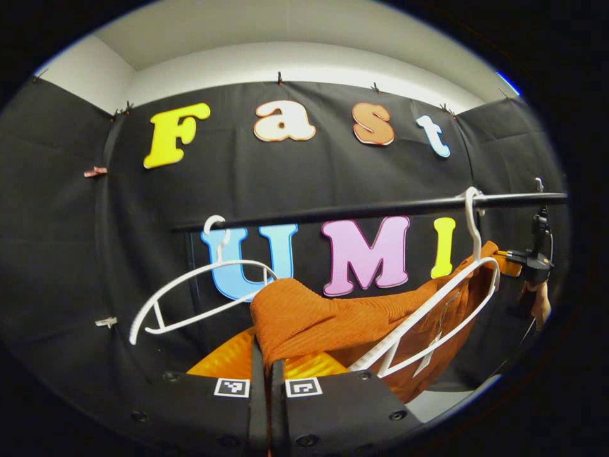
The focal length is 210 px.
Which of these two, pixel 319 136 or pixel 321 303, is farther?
pixel 319 136

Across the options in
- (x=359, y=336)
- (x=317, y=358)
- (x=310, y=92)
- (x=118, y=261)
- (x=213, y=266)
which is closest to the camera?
(x=317, y=358)

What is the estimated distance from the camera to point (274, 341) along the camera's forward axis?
0.326ft

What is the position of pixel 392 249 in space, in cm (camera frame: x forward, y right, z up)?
(68.2, 32.3, -8.1)

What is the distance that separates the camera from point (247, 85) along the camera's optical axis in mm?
664

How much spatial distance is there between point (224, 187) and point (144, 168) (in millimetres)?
371

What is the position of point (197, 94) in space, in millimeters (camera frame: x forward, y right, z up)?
(629, -439, 705)

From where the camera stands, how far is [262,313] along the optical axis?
116mm

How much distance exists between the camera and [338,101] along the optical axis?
70.4 cm

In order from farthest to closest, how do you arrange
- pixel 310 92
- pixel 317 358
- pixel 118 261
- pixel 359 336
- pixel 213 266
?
pixel 310 92 > pixel 118 261 > pixel 213 266 > pixel 359 336 > pixel 317 358

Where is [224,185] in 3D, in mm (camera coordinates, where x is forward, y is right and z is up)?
(626, -264, 166)

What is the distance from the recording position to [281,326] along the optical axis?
10.9 cm

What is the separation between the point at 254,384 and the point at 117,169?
0.98 metres

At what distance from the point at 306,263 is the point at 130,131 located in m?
1.02

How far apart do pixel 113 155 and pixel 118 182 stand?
0.18m

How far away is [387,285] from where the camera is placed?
2.221 ft

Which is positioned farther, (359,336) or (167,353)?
(167,353)

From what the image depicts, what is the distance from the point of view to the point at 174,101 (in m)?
0.61

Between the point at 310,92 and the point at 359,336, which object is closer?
the point at 359,336

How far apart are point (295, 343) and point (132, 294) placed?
0.81 metres

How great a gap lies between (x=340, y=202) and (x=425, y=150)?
1.692ft

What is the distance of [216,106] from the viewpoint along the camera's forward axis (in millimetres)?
633

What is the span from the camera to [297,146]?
0.67 metres
